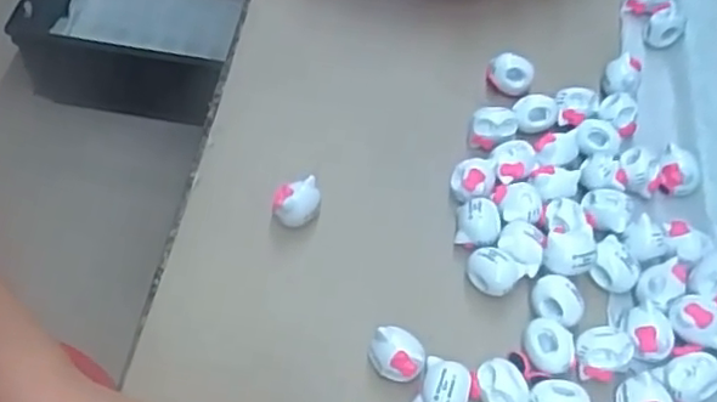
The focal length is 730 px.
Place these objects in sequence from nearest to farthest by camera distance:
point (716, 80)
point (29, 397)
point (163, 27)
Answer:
point (29, 397) < point (716, 80) < point (163, 27)

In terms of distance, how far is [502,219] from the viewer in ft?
1.242

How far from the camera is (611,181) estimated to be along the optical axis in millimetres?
389

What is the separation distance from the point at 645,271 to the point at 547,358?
0.073 metres

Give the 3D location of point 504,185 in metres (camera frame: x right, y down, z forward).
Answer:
(0.078, -0.008, 0.395)

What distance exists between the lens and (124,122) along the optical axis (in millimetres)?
1301

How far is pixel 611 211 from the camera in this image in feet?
1.259

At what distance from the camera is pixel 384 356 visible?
1.075 feet

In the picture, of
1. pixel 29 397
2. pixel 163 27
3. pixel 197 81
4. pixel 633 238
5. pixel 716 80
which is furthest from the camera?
pixel 163 27

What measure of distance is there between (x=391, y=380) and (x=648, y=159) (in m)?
0.186

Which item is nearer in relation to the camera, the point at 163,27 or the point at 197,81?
the point at 197,81

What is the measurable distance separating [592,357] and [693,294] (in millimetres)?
60

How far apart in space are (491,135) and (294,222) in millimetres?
122

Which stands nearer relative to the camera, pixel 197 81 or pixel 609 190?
pixel 609 190

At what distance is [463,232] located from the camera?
375mm

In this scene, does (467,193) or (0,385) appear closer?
(0,385)

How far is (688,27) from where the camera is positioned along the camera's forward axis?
1.534 ft

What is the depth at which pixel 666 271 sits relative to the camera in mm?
365

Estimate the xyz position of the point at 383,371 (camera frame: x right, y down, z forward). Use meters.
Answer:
(0.011, 0.077, 0.331)

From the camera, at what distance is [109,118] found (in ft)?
4.264

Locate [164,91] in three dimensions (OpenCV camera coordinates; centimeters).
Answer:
(-33.7, -19.1, 124.1)

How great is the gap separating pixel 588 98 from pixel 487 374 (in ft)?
0.591
